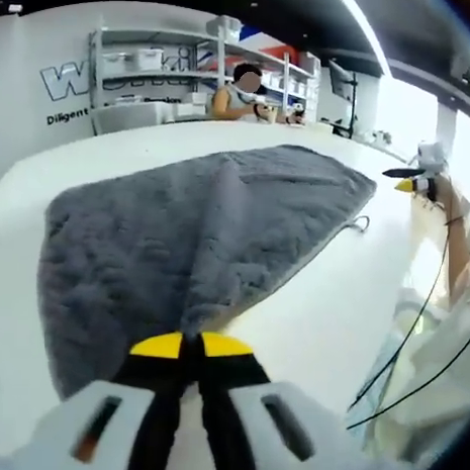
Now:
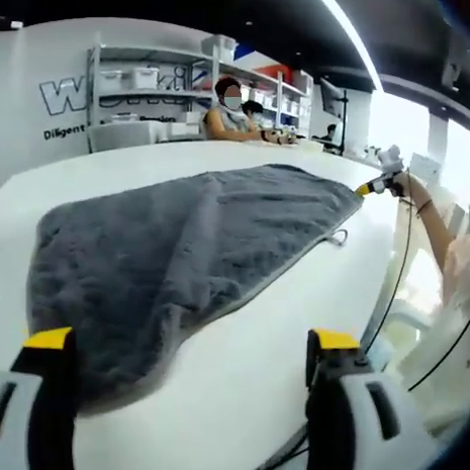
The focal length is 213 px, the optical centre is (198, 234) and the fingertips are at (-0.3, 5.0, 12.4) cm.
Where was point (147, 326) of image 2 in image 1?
[177, 323]
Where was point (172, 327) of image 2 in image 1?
[204, 323]
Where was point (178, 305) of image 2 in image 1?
[209, 298]
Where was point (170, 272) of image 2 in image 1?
[197, 260]
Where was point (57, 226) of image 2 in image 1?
[67, 212]
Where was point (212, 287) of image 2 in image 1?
[242, 277]
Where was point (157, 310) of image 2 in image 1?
[186, 304]
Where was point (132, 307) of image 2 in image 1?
[159, 302]
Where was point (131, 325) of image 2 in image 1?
[160, 322]
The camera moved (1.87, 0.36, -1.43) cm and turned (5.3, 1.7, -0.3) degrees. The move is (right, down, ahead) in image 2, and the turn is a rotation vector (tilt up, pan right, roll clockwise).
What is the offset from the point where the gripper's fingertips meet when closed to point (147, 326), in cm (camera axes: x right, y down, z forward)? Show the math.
Match in image 1: (177, 323)
Lens distortion: too large to triangulate
Depth by eye ≈ 13.5 cm
Right of the camera ≈ -3.6 cm
Down from the camera ≈ 6.4 cm
Offset = (right, down, depth) - fingertips = (-3.6, 6.4, 13.5) - (-0.3, 5.0, 12.4) = (-3.3, 1.4, 1.1) cm
Between the fingers? maybe
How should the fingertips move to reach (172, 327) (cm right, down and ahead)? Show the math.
Match in image 1: (204, 323)
Lens distortion: too large to triangulate
Depth by eye ≈ 13.5 cm
Right of the camera ≈ -1.8 cm
Down from the camera ≈ 6.4 cm
Offset = (right, down, depth) - fingertips = (-1.8, 6.4, 13.5) - (-0.3, 5.0, 12.4) = (-1.5, 1.4, 1.1) cm
Between the fingers? maybe
